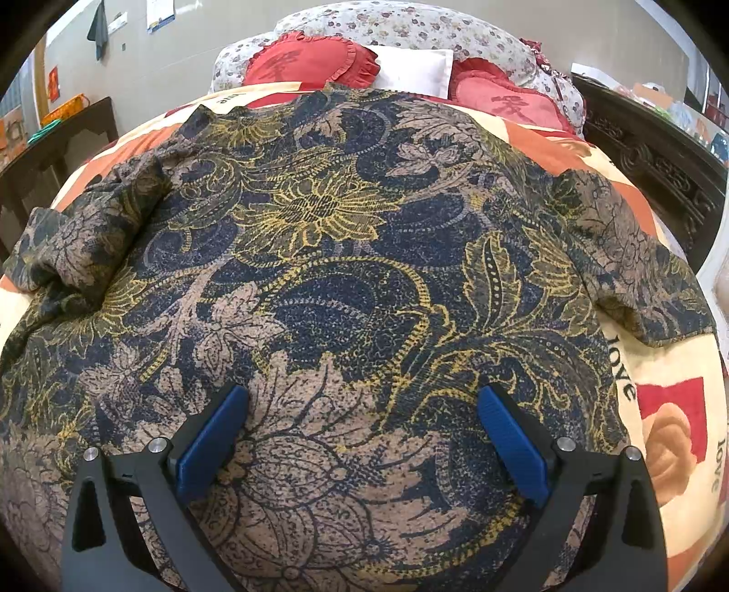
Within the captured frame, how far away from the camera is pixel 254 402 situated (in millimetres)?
94

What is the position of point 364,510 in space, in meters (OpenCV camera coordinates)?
(0.000, 0.067, 0.074)

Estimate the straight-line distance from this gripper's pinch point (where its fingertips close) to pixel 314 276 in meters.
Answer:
0.06

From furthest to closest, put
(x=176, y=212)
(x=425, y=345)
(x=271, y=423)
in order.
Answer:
(x=176, y=212)
(x=425, y=345)
(x=271, y=423)

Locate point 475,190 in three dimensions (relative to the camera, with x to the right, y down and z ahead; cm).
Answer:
(7.4, -7.8, 16.8)

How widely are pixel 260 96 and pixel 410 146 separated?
28.5 centimetres

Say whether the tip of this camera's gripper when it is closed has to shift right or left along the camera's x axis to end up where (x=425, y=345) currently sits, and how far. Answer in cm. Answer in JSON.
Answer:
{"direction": "right", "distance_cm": 2.3}

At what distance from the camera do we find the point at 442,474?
0.08 m

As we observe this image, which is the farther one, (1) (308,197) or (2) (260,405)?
(1) (308,197)

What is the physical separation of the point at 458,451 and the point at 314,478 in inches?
2.02

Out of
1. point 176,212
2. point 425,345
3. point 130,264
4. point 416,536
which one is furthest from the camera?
point 176,212

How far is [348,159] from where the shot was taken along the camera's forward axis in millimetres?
185

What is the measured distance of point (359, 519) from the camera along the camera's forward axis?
7.2 centimetres

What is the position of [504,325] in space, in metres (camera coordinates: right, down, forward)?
(0.065, 0.010, 0.120)

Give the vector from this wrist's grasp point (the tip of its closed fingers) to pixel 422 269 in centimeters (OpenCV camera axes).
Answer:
(2.7, -5.4, 0.7)

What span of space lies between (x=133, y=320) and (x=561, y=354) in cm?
22.8

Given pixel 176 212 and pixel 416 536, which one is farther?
pixel 176 212

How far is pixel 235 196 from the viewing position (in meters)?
0.18

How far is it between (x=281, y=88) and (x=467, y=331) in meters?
0.49

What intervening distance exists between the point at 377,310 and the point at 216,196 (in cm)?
16.3

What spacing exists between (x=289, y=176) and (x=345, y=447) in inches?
7.09

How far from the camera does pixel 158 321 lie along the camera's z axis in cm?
11.7

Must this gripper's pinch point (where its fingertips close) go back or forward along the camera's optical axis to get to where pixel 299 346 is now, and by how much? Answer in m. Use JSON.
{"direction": "back", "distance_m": 0.020}

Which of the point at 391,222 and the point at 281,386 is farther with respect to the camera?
the point at 391,222

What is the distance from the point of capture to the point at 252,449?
0.273 ft

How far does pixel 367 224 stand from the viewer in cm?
15.4

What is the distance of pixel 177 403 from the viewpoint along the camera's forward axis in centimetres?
9.1
